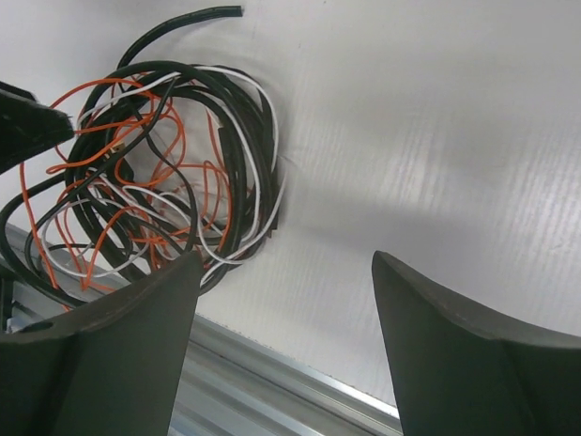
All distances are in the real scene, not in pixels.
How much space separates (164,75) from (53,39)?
0.167 metres

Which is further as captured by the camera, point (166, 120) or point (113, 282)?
point (113, 282)

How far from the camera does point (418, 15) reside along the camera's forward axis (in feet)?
0.632

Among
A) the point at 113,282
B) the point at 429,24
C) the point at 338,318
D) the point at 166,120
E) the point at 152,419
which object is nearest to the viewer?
the point at 152,419

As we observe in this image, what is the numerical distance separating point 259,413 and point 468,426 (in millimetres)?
215

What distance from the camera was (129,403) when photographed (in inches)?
3.37

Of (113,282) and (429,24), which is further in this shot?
(113,282)

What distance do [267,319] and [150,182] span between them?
125 millimetres

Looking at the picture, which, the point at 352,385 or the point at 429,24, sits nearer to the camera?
the point at 429,24

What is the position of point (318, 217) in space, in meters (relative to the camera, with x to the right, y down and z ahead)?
(0.017, -0.001, 0.226)

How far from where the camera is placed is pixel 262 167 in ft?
0.704

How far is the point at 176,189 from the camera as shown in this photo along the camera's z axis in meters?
0.266

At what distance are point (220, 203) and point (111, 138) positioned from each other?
0.274ft

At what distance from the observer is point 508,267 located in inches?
7.26

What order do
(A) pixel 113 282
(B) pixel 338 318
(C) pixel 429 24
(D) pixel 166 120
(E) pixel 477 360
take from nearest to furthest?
(E) pixel 477 360, (C) pixel 429 24, (B) pixel 338 318, (D) pixel 166 120, (A) pixel 113 282

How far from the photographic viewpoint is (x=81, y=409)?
68 mm

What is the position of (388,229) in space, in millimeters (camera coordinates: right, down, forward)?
(55, 6, 208)

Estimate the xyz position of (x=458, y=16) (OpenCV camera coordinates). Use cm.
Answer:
(8.5, -10.2, 18.5)

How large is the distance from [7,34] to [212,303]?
0.310m

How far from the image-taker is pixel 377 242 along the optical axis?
211 millimetres

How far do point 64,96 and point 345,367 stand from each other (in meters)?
0.288

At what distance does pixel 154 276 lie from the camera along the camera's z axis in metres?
0.116

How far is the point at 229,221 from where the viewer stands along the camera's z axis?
0.228 meters
